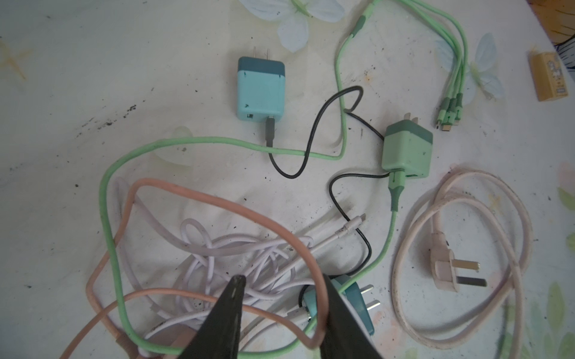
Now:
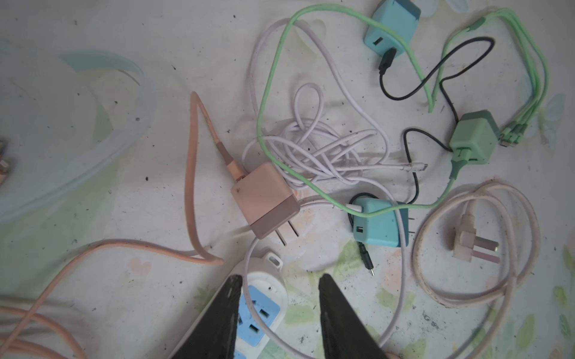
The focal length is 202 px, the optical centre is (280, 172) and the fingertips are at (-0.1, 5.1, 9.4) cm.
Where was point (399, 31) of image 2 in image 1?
[265, 101]
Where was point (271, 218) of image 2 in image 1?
out of view
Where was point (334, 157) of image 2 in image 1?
[256, 271]
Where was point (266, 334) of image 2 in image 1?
out of view
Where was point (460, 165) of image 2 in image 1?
[398, 192]
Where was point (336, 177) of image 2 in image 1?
[260, 299]
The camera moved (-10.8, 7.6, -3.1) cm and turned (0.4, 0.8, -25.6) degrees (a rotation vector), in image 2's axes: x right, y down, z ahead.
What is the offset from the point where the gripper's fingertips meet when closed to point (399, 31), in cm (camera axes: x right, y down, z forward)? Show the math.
In image 1: (265, 101)
Lens distortion: small
With the camera's turn undone = (265, 101) rotated by (-0.4, -0.8, 25.6) degrees = (294, 102)
Parallax in x = 294 - 399 = -105 px
Pixels from centre = 294 - 280 = 14 px
Depth = (focal length × move right - pixels from centre × move ahead) / parallax = (202 × (-10.8) - 14 × (-3.1)) / (-105) = (-2181.6 - (-43.4)) / (-105) = -2138.2 / (-105) = 20.4 cm
Right of the camera ≈ 12.1 cm
Down from the camera ≈ -13.4 cm
Offset = (right, down, depth) - fingertips = (12.1, -13.4, 20.4) - (-0.1, 5.1, 9.4) = (12.2, -18.5, 11.0) cm
Between the fingers? no
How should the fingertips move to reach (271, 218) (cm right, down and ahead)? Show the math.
In image 1: out of view, so can't triangulate
Estimated depth ≈ 15.7 cm
Right of the camera ≈ -0.7 cm
Down from the camera ≈ 3.3 cm
Offset = (right, down, depth) - fingertips = (-0.7, 3.3, 15.7) - (-0.1, 5.1, 9.4) = (-0.6, -1.8, 6.3) cm
Between the fingers? no
